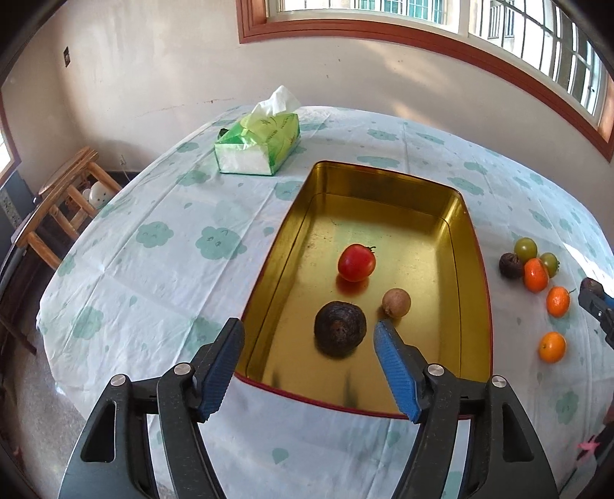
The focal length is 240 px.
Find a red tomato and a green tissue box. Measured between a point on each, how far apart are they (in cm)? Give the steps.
Red tomato: at (356, 263), depth ≈ 19.8 cm
Green tissue box: at (258, 144), depth ≈ 28.8 cm
Difference in the image plane ≈ 19.3 cm
Depth difference = 28.8 − 19.8 = 9.0 cm
Straight-line distance = √(difference in the image plane² + depth difference²) = √(19.3² + 9.0²) = 21.3 cm
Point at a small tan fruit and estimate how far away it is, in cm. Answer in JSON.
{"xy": [396, 302], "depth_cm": 17.8}
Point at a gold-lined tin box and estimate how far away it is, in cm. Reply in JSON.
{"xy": [476, 268], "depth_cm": 17.1}
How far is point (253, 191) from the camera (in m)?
0.30
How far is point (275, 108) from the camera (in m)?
0.29
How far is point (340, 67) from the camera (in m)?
0.57
